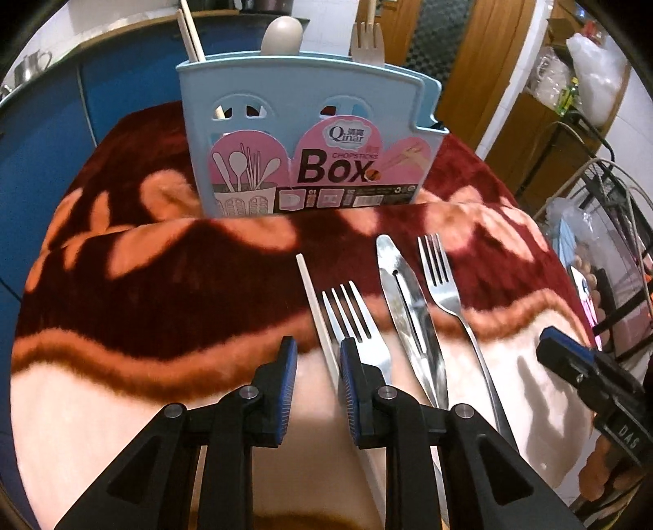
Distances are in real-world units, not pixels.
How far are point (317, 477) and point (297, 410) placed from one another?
3.6 cm

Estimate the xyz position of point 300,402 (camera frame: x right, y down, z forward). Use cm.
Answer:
(-1.0, 5.9, 11.0)

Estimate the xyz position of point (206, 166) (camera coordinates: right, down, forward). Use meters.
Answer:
(-0.071, -0.070, 0.134)

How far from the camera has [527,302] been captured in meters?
0.16

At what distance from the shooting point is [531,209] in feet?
1.43

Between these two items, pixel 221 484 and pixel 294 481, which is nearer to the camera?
pixel 221 484

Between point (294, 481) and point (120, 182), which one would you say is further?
point (120, 182)

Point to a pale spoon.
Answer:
(282, 34)

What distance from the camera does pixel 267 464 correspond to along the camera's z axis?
91mm

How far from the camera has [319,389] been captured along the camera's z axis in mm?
115

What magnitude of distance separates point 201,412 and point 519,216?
352mm

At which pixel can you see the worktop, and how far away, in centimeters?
(122, 294), 12.1 centimeters

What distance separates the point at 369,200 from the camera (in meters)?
0.19

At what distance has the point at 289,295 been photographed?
139 mm

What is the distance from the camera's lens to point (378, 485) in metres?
0.09

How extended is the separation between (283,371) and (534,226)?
13.16 inches

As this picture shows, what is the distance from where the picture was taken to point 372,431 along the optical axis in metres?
0.06

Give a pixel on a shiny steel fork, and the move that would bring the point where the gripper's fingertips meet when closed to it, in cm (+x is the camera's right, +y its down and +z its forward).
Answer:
(373,350), offset (2.8, 0.3, -0.2)

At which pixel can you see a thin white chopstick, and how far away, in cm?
(314, 301), 13.6 cm

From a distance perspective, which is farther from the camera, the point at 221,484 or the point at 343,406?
the point at 343,406

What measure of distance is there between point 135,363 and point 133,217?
5.38 inches
